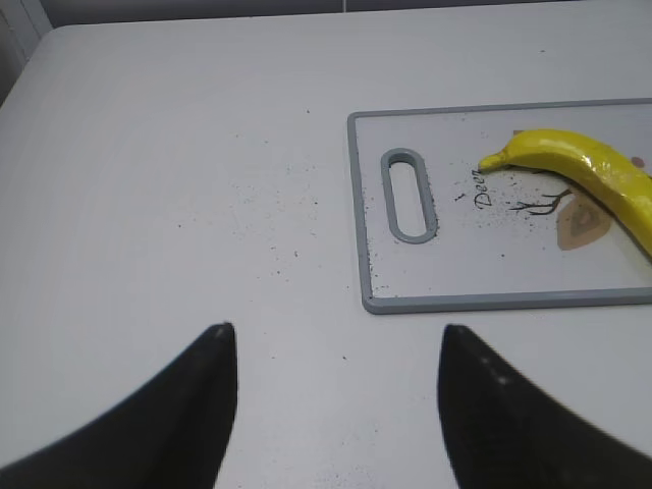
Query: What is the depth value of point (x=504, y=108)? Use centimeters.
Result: about 50.0 centimeters
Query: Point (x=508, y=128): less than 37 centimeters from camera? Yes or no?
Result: no
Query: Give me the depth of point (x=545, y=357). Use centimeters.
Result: about 34.7 centimeters
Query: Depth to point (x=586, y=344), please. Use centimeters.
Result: about 35.2 centimeters
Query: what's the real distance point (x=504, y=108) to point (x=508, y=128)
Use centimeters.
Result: about 2.9 centimeters
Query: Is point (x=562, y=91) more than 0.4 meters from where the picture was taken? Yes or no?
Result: yes
